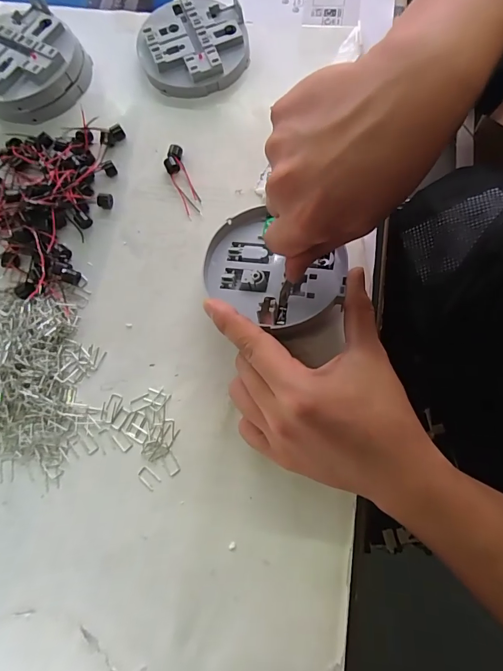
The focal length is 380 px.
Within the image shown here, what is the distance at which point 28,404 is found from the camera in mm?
297

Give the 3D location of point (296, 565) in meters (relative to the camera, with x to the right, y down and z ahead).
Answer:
(0.031, 0.148, 0.267)

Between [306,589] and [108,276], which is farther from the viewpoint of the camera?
[108,276]

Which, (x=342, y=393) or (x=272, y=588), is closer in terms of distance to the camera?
(x=342, y=393)

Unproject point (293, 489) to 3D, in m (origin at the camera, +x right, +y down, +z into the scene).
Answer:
(0.030, 0.103, 0.273)

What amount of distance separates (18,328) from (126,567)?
185 mm

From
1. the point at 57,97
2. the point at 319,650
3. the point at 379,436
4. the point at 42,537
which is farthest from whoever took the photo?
the point at 57,97

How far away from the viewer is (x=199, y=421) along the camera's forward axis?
0.956 ft

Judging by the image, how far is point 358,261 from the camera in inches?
11.30

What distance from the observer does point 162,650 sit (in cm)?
26.8

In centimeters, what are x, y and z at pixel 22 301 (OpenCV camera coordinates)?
(-17.7, -3.0, 31.3)

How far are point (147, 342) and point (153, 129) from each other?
193 millimetres

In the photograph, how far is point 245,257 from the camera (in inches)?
11.34

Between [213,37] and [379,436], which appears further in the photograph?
[213,37]

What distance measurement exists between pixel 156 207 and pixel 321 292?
162 mm

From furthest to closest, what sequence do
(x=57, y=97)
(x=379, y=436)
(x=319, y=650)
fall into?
(x=57, y=97), (x=319, y=650), (x=379, y=436)

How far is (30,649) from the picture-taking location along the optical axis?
278mm

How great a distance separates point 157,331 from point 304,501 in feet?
0.53

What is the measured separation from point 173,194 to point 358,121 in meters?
0.19

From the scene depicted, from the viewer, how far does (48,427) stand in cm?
29.7

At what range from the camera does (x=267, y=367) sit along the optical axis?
229mm

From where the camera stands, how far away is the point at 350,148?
17.4cm

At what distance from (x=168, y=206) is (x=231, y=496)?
9.13 inches
